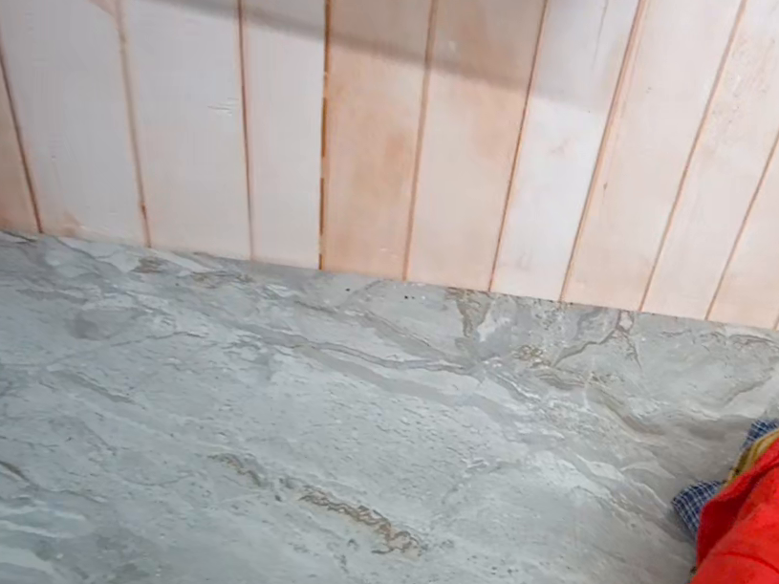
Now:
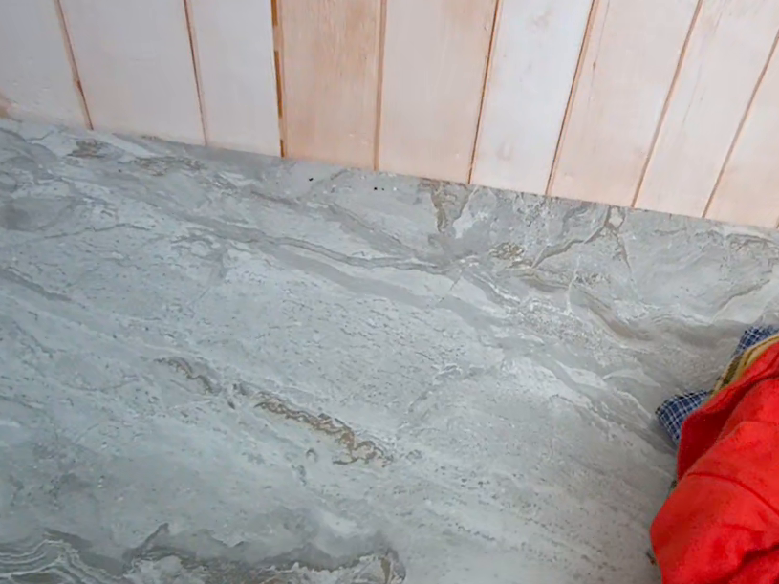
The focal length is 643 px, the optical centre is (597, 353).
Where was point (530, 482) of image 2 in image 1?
[556, 570]
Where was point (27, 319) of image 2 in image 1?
[93, 420]
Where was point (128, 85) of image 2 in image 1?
[188, 209]
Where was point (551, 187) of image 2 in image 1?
[566, 294]
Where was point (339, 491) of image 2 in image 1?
[378, 580]
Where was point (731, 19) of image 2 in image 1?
[727, 146]
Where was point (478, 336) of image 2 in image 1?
[503, 432]
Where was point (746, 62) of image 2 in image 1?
[741, 182]
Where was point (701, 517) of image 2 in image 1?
out of view
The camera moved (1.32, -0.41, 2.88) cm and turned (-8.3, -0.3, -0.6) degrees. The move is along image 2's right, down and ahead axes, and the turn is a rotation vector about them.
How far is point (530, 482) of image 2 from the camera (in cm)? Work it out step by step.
Same point in image 1: (556, 570)
Lens distortion: small, but non-square pixels can throw off triangulation
Estimated depth ≈ 33.3 cm
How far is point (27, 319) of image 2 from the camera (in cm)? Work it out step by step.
Same point in image 1: (93, 420)
Lens distortion: small
Without the rotation = (93, 420) rotated by (8.3, 0.3, 0.6) degrees = (100, 321)
Disparity in x = 100 - 27 = 73 px
Pixels from centre = 100 - 597 = -497 px
Depth = (focal length · move right - pixels from centre · move ahead) / disparity = (643 · 1.32 - (-497) · 2.88) / 73 = (848.76 - (-1431.36)) / 73 = 2280.12 / 73 = 31.2 cm
